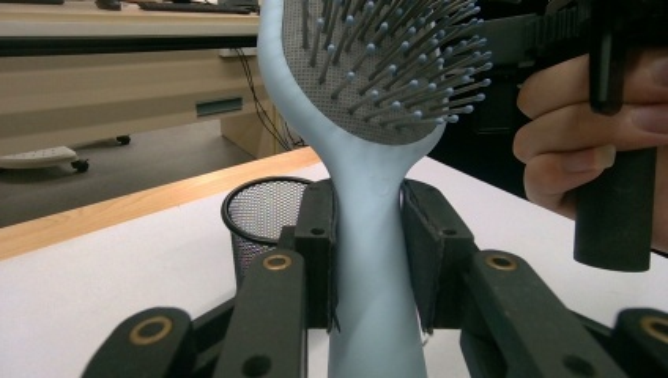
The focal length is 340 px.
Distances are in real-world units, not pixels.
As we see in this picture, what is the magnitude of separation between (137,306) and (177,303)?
0.031 meters

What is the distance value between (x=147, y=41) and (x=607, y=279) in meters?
1.116

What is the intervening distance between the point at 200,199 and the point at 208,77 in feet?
3.665

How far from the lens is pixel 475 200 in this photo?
48.3cm

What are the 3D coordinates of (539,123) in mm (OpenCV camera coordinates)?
(95, -30, 157)

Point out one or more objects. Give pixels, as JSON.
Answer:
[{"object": "black mesh cup", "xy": [260, 216]}]

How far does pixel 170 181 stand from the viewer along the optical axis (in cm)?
162.3

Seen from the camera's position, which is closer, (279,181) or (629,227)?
(629,227)

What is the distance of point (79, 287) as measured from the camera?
11.79 inches

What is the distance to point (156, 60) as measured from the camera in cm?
124.4

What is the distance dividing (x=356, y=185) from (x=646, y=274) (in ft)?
1.455

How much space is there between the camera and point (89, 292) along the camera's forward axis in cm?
29.6

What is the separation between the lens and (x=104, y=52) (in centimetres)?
88.8

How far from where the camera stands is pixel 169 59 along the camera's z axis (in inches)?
49.91

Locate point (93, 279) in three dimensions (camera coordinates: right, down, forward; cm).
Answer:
(-21.9, 8.2, 30.9)

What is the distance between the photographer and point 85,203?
1.417 meters

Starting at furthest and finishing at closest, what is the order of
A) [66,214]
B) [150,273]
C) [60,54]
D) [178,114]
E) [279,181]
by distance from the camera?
[178,114]
[60,54]
[66,214]
[150,273]
[279,181]

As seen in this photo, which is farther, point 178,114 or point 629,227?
point 178,114
